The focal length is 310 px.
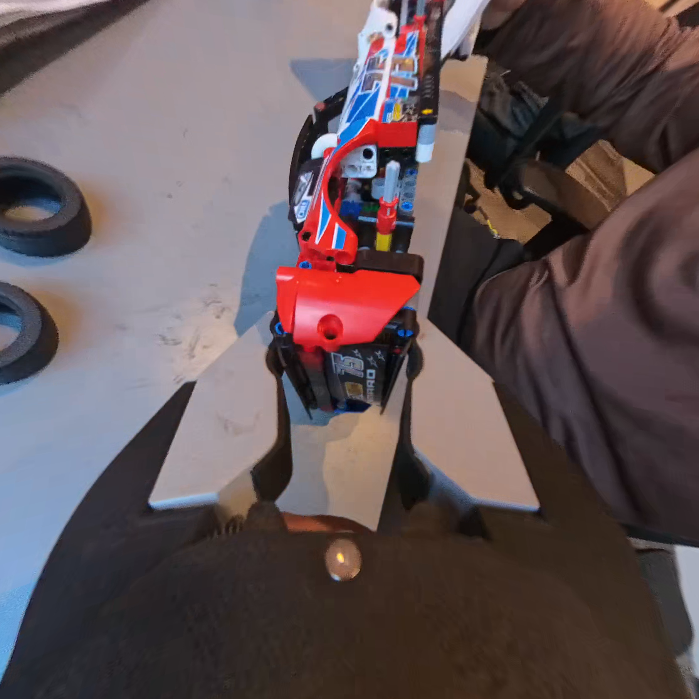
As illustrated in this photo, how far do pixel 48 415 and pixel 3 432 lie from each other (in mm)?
15

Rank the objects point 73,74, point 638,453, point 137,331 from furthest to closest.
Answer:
point 638,453
point 73,74
point 137,331

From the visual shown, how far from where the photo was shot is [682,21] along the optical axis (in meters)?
0.866

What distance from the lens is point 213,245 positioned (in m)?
0.202

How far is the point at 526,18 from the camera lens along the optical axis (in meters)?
0.303

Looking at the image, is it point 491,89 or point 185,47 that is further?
point 491,89

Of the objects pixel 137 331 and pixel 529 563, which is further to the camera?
pixel 137 331

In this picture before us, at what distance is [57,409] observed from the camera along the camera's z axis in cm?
14.4

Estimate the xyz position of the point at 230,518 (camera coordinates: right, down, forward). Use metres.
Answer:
(-0.025, 0.035, 0.066)

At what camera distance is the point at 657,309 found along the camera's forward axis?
29.7cm

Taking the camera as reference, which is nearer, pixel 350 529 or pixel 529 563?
pixel 529 563

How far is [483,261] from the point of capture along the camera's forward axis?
19.23 inches

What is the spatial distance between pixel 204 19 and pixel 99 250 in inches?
9.31

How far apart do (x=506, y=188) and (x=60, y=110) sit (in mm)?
1208

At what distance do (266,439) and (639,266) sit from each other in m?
0.416

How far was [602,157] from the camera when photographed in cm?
307.9

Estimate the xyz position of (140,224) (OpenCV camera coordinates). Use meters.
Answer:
(-0.126, -0.076, 0.184)

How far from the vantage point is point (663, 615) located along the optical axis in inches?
13.52

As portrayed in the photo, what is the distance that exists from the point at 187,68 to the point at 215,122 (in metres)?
0.049

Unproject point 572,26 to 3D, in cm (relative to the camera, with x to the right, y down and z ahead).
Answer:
(22.7, -32.9, 31.0)

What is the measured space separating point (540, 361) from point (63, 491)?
16.50 inches

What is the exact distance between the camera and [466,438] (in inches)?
2.96

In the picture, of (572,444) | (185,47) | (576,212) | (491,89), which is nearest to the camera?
(185,47)
